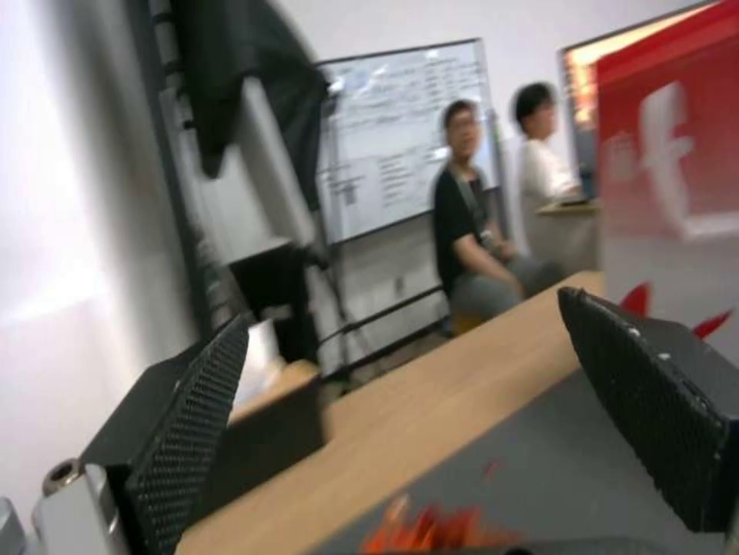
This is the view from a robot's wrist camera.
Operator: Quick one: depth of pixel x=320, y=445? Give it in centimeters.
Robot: 52.0
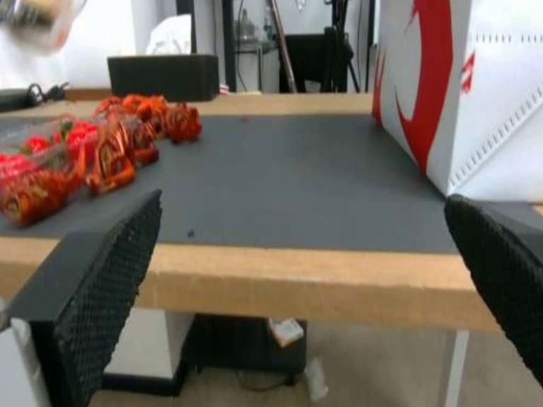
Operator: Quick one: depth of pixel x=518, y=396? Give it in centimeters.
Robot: 110.3
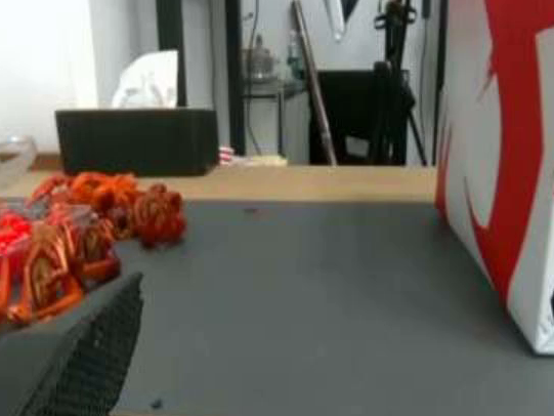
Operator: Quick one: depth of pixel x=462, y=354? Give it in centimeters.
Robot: 27.1
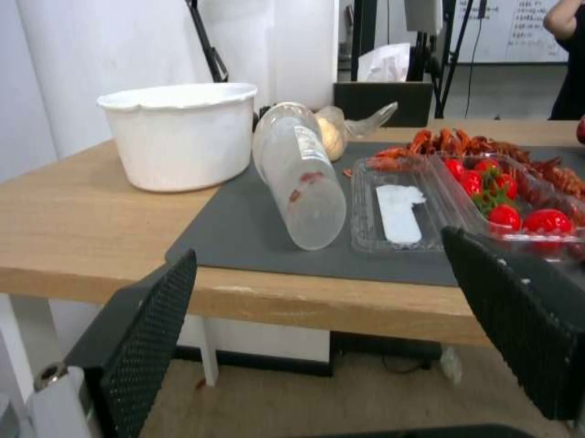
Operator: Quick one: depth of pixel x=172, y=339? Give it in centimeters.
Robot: 9.8
